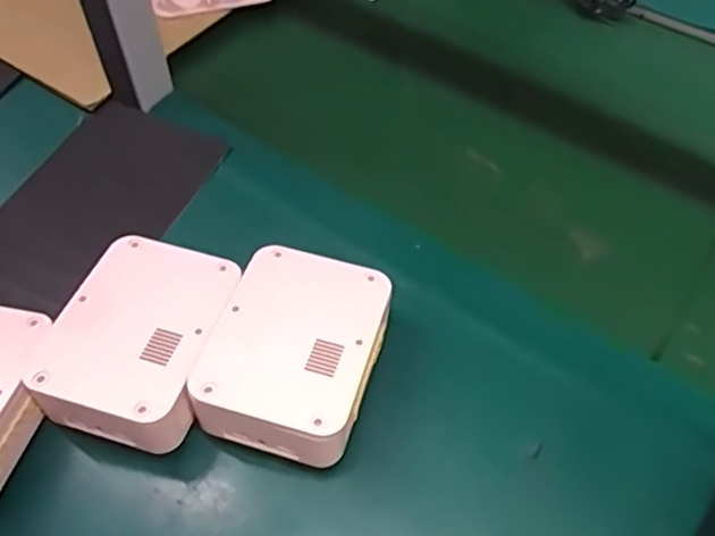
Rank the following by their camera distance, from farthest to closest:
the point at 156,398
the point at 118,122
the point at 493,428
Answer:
the point at 118,122, the point at 493,428, the point at 156,398

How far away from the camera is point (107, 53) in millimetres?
551

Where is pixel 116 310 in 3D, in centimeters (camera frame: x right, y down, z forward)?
(-15.6, 2.8, 42.5)

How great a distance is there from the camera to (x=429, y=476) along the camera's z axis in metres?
0.416

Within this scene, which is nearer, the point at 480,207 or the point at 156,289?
the point at 156,289

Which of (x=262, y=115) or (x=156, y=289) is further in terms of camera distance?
(x=262, y=115)

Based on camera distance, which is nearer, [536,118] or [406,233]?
[406,233]

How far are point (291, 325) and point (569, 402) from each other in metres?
0.194

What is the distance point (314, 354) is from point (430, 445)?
99 millimetres

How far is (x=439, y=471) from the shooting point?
41.7cm

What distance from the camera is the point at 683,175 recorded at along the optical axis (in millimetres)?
585

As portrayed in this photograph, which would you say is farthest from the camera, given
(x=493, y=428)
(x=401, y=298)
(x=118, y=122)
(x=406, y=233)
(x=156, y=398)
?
(x=118, y=122)

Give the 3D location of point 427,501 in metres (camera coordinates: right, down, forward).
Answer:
(0.043, 0.145, 0.409)

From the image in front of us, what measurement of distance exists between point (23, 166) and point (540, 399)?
0.496m

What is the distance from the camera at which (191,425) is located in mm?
414

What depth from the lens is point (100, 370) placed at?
398 mm

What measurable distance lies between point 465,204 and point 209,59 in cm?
28.9

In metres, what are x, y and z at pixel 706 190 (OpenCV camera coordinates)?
(0.302, -0.067, 0.569)

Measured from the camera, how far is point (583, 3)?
0.708 meters

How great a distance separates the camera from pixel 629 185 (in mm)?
579

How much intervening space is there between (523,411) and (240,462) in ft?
0.618

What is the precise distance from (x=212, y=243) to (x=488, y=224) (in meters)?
0.224

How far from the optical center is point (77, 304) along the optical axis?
0.425m
